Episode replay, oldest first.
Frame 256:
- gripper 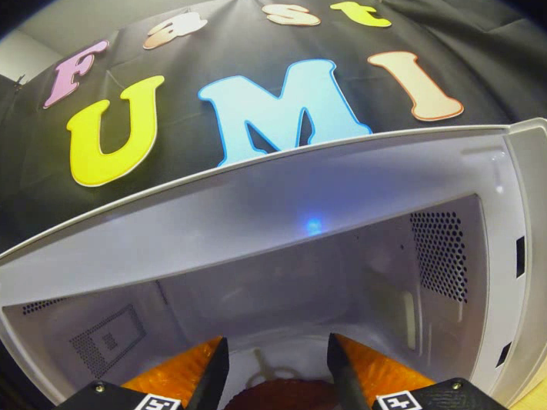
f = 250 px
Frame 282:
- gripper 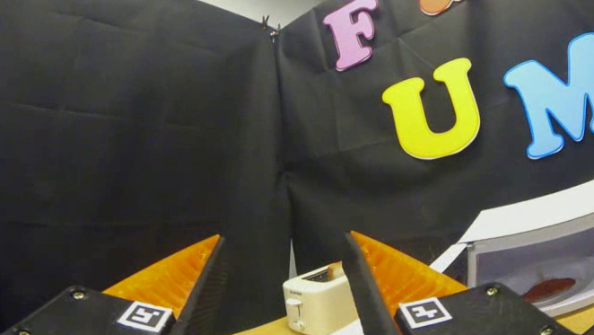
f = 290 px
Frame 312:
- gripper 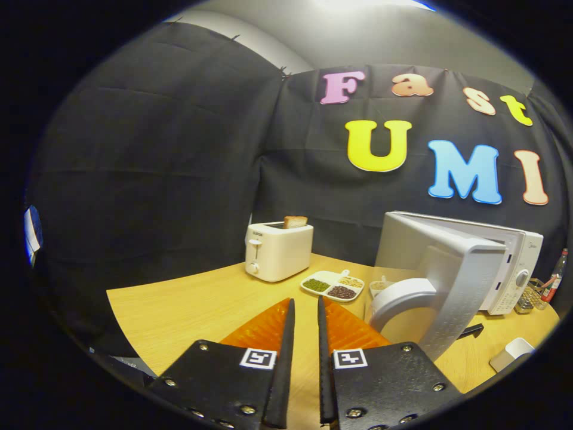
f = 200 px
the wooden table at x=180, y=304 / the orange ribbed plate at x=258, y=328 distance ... 13.4 in
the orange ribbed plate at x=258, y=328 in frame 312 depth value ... 3.5 in
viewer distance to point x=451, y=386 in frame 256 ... 2.0 in
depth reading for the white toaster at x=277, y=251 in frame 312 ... 19.0 in
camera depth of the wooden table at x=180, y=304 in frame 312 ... 12.7 in
